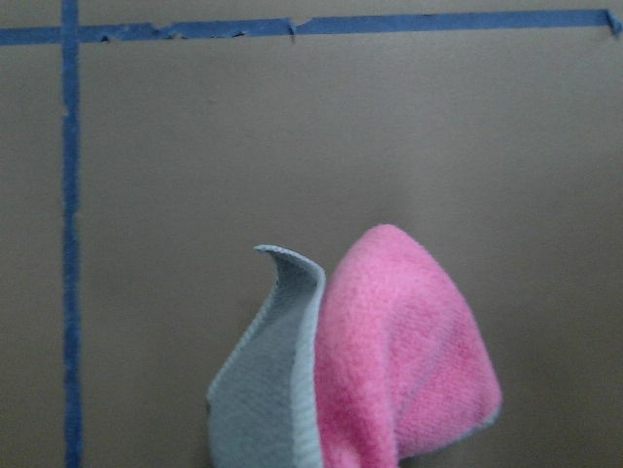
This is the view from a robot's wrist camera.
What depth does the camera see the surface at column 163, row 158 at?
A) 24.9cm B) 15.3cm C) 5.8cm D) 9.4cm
A

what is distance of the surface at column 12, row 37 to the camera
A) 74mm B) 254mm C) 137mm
B

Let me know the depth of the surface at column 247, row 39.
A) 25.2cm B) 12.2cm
A

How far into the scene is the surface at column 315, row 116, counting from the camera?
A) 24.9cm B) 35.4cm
A

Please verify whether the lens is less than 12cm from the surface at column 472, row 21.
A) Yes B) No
B

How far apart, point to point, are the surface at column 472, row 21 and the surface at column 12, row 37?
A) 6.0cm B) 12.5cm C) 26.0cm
C

